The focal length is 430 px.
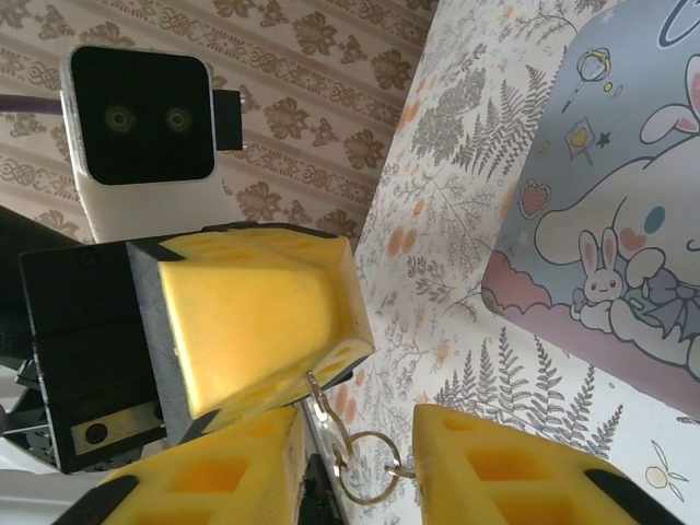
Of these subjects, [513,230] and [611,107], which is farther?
[513,230]

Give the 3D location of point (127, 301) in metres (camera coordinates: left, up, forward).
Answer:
(0.070, -0.012, 0.131)

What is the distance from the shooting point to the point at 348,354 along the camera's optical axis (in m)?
0.097

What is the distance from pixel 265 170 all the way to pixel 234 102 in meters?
0.548

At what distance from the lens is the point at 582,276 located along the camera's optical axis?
141 mm

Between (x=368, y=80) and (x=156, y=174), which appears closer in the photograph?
(x=156, y=174)

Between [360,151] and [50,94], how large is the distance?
1.519 ft

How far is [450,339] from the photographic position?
1.116 ft

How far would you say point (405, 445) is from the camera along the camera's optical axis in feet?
1.164

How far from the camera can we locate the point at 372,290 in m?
0.536

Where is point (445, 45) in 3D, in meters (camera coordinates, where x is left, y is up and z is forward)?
(-0.120, 0.280, 0.548)

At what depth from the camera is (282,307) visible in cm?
8.5

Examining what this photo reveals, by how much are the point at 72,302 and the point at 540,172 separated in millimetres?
175

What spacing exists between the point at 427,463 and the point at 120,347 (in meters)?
0.101

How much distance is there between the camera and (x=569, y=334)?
138 mm

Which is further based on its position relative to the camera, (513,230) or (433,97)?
(433,97)

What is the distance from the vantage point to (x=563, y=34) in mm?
316

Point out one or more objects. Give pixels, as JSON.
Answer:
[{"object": "thin metal stem", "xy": [315, 394]}, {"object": "small wire ring", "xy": [366, 457]}]
